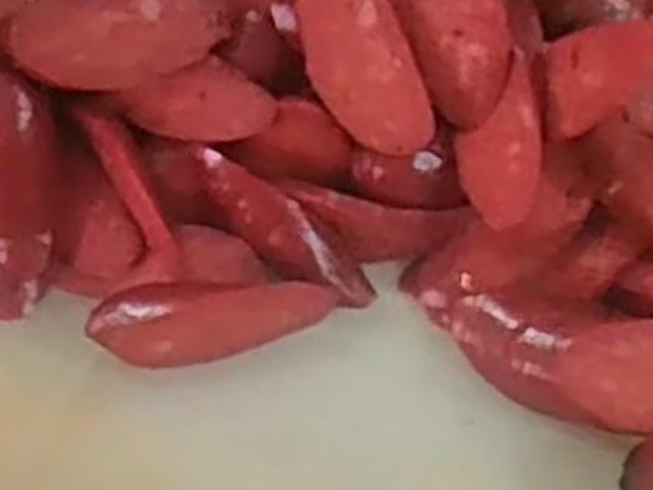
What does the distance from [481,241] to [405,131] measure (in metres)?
0.056

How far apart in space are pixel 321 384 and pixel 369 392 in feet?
0.056

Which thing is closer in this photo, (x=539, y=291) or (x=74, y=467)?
(x=74, y=467)

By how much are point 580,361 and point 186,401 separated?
5.29 inches

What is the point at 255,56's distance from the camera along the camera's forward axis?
1.400ft

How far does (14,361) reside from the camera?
0.405 m

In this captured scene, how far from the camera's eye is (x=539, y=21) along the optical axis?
1.354 ft

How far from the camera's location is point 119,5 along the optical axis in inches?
15.89

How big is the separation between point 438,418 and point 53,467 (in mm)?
131

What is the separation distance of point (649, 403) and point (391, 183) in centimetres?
11.4

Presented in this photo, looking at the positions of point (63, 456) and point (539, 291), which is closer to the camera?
point (63, 456)

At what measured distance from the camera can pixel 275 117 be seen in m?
0.410

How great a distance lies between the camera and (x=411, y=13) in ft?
1.332

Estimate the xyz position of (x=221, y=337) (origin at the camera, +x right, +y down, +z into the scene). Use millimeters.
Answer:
(-36, 32, 409)

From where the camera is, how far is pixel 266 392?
1.328 feet

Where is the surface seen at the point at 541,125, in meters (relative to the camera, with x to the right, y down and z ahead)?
(0.070, -0.039, 0.394)

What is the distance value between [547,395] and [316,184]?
0.353 feet

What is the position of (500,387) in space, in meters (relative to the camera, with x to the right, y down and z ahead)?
(0.061, 0.050, 0.419)

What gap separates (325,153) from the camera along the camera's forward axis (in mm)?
414

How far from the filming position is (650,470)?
0.389m
